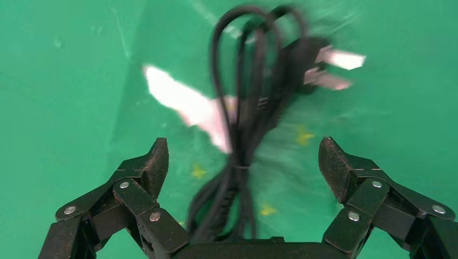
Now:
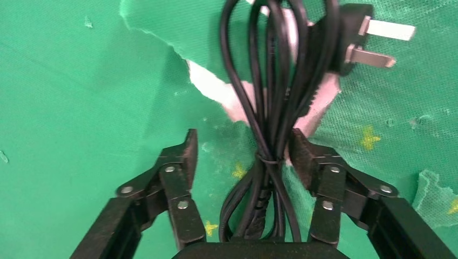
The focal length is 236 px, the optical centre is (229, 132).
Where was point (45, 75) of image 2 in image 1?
[17, 90]
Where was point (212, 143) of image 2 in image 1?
[171, 146]
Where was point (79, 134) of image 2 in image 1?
[50, 144]
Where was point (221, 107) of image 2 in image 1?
[177, 113]
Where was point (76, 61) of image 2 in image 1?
[46, 77]
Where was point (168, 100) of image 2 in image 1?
[131, 109]
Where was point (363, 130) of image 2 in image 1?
[296, 128]
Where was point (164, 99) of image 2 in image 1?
[127, 109]
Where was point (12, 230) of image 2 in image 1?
out of view
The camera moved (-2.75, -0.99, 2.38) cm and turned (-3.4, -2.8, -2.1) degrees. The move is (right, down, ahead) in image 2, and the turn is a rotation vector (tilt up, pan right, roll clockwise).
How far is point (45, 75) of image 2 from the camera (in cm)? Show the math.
Match in image 1: (17, 90)
Lens distortion: small
With the camera's turn undone = (17, 90) rotated by (3.4, 2.8, 2.1) degrees = (36, 70)
Shift in x = 36 − 45 = -9 px, too small to triangulate
Depth by eye ≈ 20.7 cm
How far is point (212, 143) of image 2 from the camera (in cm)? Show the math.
Match in image 1: (171, 146)
Lens distortion: small
With the camera's turn undone = (171, 146) rotated by (3.4, 2.8, 2.1) degrees = (183, 130)
Shift in x = 183 − 212 = -29 px
Pixels from centre = 183 − 229 = -46 px
Depth = (focal length × move right − pixels from centre × move ahead) ÷ shift = (236 × (-2.75) − (-46) × 2.38) ÷ (-29) = (-649 − (-109.48)) ÷ (-29) = -539.52 ÷ (-29) = 18.6 cm
